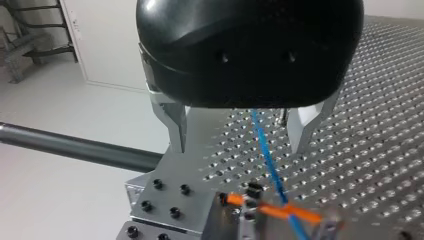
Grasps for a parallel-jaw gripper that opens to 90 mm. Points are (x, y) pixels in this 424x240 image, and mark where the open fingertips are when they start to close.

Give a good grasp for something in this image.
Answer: [[275, 217], [323, 238]]

